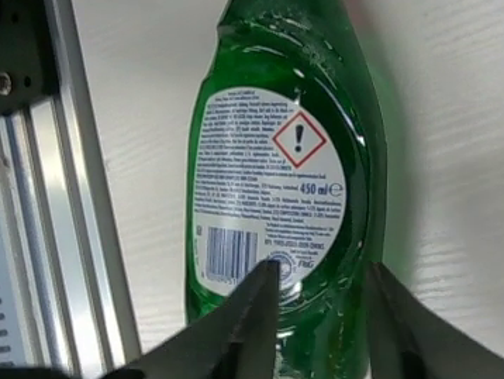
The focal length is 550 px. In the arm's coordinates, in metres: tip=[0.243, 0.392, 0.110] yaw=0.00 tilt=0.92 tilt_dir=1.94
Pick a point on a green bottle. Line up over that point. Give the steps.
Green bottle: at (287, 145)
Spot straight below the gripper: (423, 238)
Error right in the image ≈ -0.039 m
Error up in the image ≈ 0.039 m
Image right, in the arm's axes = (cos(yaw), sin(yaw)) = (cos(0.00), sin(0.00)) = (1.000, 0.000)
Image up, in the arm's axes = (-sin(yaw), cos(yaw)) = (0.000, 1.000)
Move = error right × image right + error up × image up = -0.039 × (1.000, 0.000) + 0.039 × (0.000, 1.000) = (-0.039, 0.039) m
Goal = tip + move = (0.243, 0.392) + (-0.039, 0.039) = (0.204, 0.431) m
Distance to move = √((-0.039)² + 0.039²) = 0.055 m
Already lined up (within 0.02 m)? 0.055 ≥ 0.02, so no
